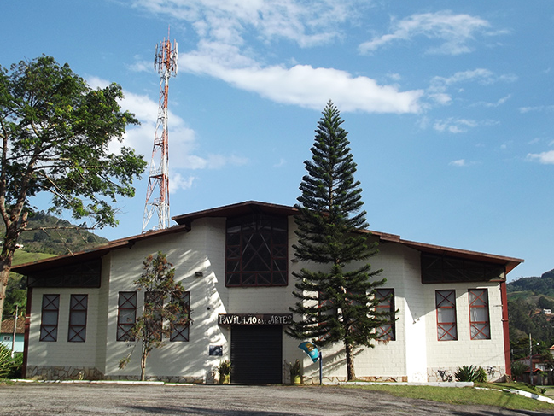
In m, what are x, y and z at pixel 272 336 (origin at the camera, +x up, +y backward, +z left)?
(-4.54, -20.18, 0.15)

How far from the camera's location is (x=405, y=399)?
13029 millimetres

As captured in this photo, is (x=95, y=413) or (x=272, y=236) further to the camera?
(x=272, y=236)

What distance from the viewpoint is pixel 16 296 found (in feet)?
193

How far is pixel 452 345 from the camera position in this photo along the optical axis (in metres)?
20.4

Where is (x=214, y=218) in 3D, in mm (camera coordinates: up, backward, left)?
(-378, -20861, 2289)

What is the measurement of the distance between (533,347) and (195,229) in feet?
135

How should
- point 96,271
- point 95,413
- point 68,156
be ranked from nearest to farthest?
point 95,413, point 68,156, point 96,271

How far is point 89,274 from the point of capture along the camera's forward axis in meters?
21.7

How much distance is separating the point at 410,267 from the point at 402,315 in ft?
5.91

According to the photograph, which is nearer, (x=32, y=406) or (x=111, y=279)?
(x=32, y=406)

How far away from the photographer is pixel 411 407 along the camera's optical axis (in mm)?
11548

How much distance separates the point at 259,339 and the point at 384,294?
184 inches

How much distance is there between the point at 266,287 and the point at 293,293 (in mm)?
1448

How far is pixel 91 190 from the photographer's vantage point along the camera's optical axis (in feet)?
62.3

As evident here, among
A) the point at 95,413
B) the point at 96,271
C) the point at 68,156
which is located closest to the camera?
the point at 95,413

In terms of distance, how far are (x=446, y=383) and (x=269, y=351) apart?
6.00m

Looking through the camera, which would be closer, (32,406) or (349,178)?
(32,406)

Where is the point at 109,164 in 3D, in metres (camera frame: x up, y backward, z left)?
(1.46, -18.96, 5.61)

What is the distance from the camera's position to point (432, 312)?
2065 centimetres

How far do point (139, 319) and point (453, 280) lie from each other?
11100mm

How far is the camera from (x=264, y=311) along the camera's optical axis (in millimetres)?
20255

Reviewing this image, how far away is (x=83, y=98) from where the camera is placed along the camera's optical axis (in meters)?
18.4
